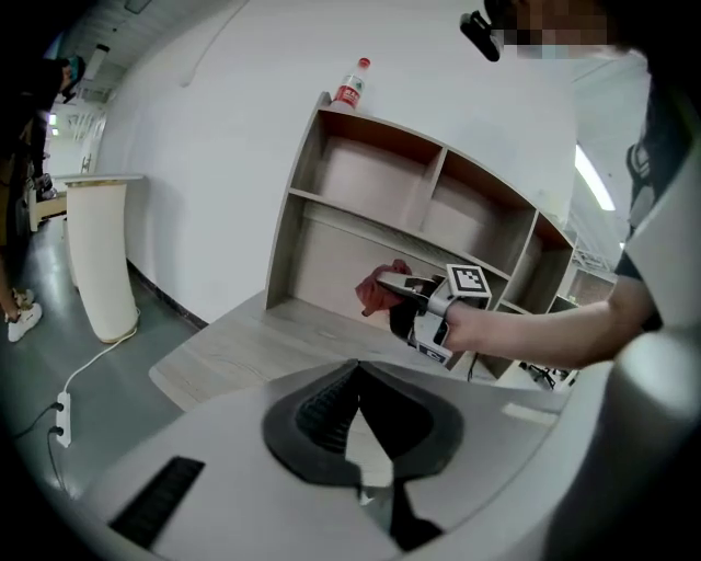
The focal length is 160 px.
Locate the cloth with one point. (379, 288)
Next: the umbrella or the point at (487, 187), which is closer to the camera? not in frame
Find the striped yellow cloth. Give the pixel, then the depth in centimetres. striped yellow cloth not found
